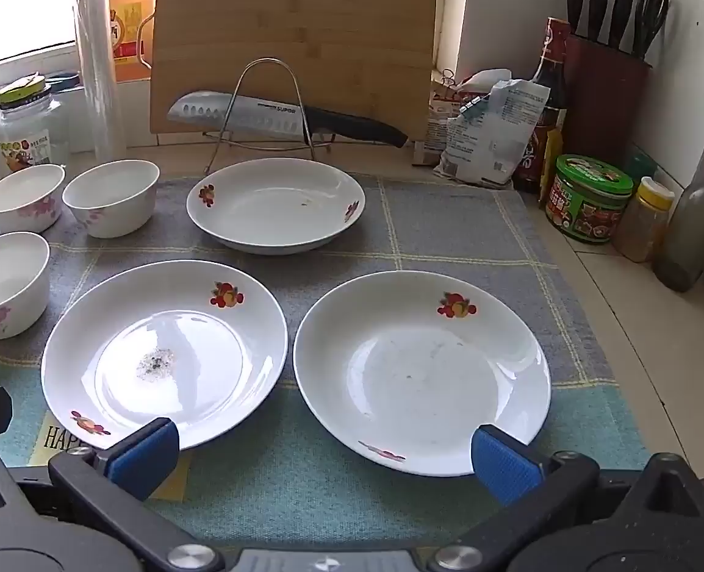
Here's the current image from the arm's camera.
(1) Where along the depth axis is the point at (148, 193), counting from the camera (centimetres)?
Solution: 42.3 centimeters
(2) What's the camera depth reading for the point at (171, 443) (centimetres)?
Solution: 11.8 centimeters
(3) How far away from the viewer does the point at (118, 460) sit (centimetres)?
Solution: 9.2 centimeters
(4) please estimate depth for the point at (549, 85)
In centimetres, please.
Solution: 51.0 centimeters
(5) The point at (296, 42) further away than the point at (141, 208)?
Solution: yes
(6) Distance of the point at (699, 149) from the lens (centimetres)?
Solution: 42.1 centimeters
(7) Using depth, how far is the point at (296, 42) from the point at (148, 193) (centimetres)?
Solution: 26.1 centimeters
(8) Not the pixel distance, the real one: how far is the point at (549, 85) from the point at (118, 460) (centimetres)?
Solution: 59.9 centimeters
